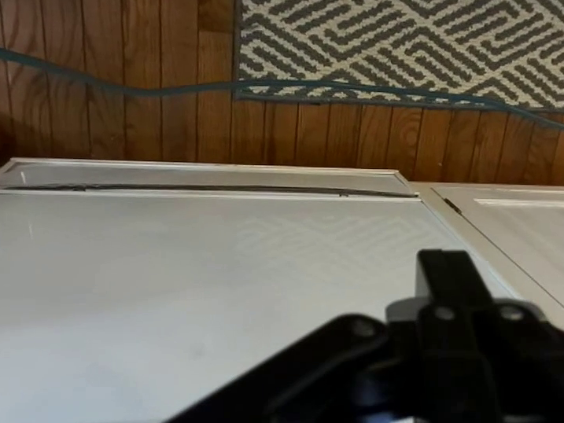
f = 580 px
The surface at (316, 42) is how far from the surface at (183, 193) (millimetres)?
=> About 336mm
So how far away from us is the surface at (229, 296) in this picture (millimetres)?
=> About 540mm
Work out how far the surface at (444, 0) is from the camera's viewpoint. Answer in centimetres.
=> About 92.1cm
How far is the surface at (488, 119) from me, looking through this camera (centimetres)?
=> About 99.6cm
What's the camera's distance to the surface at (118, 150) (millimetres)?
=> About 999mm
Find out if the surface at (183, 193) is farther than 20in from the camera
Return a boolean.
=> True
